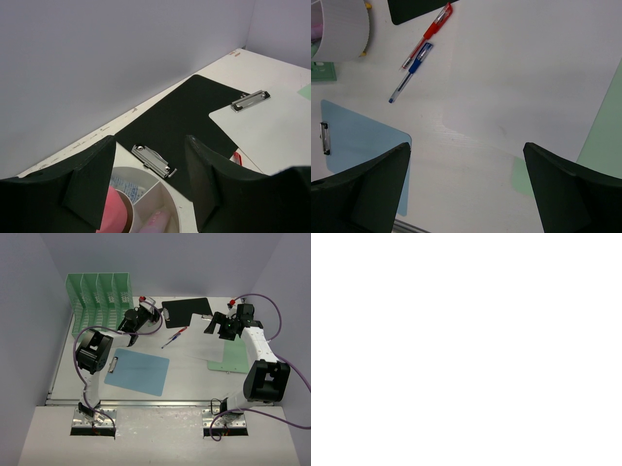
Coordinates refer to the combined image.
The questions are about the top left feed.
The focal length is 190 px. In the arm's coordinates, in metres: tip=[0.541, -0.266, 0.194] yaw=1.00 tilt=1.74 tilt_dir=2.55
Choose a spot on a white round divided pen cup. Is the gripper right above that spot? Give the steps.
White round divided pen cup: pixel (145, 194)
Where the gripper would land: (163, 203)
Error right in the image: about -0.017 m
Error up in the image: about 0.003 m
Image right, in the arm's axes = (cos(yaw), sin(yaw)) = (cos(1.00), sin(1.00)) = (0.540, 0.841)
Image up, in the arm's axes = (-sin(yaw), cos(yaw)) = (-0.841, 0.540)
Move = error right * image right + error up * image up = -0.017 * (0.540, 0.841) + 0.003 * (-0.841, 0.540) = (-0.012, -0.013) m
Goal = tip + move = (0.541, -0.266) + (-0.012, -0.013) = (0.529, -0.279) m
Length of the move = sqrt((-0.012)^2 + (-0.013)^2) = 0.018 m
Lined up (within 0.02 m)? 0.018 < 0.02, so yes
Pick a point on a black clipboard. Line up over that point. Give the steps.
Black clipboard: pixel (184, 116)
Where the gripper would land: (163, 203)
Error right in the image: about 0.049 m
Error up in the image: about 0.230 m
Image right, in the arm's axes = (cos(yaw), sin(yaw)) = (cos(1.00), sin(1.00)) = (0.540, 0.841)
Image up, in the arm's axes = (-sin(yaw), cos(yaw)) = (-0.841, 0.540)
Move = error right * image right + error up * image up = 0.049 * (0.540, 0.841) + 0.230 * (-0.841, 0.540) = (-0.167, 0.165) m
Goal = tip + move = (0.541, -0.266) + (-0.167, 0.165) = (0.374, -0.101) m
Length of the move = sqrt((-0.167)^2 + 0.165^2) = 0.235 m
Lined up already (within 0.02 m)? 0.235 >= 0.02, so no
